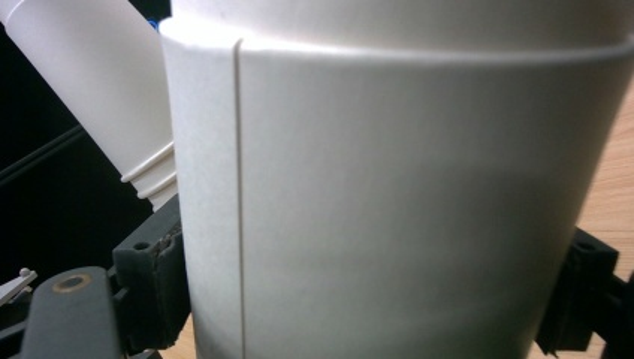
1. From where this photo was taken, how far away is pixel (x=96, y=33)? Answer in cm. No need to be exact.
18 centimeters.
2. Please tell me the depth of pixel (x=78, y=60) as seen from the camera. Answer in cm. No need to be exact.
18 centimeters.
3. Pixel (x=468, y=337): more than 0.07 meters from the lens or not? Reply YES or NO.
NO.
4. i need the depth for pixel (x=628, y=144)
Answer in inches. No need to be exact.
11 inches.
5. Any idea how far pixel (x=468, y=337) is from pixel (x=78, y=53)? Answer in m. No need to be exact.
0.22 meters.
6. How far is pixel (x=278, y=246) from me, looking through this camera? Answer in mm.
50 millimeters.
